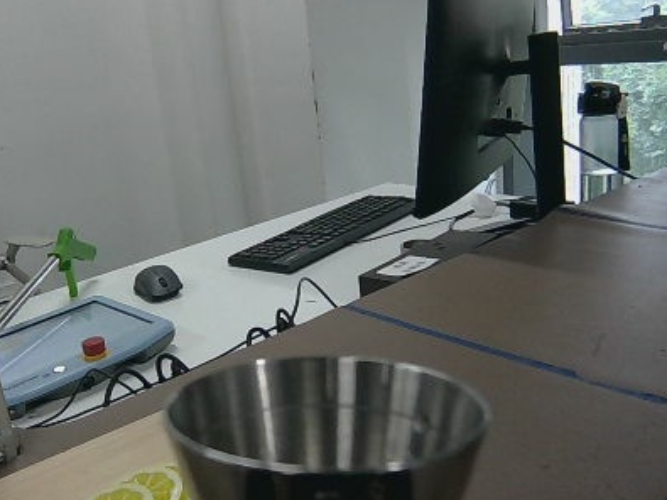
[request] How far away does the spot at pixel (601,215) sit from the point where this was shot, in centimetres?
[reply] The estimated depth of the spot at pixel (601,215) from the camera is 107.8cm.
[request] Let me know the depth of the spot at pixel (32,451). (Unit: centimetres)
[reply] The spot at pixel (32,451) has a depth from the camera of 57.7cm.
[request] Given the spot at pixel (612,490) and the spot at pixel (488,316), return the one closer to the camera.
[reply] Comparing how far the spot at pixel (612,490) and the spot at pixel (488,316) are from the camera, the nearer is the spot at pixel (612,490).
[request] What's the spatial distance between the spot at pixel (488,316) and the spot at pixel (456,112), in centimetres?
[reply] The 3D distance between the spot at pixel (488,316) and the spot at pixel (456,112) comes to 36.1cm.
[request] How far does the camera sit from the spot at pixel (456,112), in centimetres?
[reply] Along the camera's viewing axis, the spot at pixel (456,112) is 104.3cm out.
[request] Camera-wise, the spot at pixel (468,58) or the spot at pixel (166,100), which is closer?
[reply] The spot at pixel (468,58) and the spot at pixel (166,100) differ in depth, and the closer of them is the spot at pixel (468,58).
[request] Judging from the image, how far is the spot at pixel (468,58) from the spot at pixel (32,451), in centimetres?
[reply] The straight-line distance between the spot at pixel (468,58) and the spot at pixel (32,451) is 73.4cm.
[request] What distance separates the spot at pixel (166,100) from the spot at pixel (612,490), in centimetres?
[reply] The real-world distance between the spot at pixel (166,100) and the spot at pixel (612,490) is approximately 255.1cm.
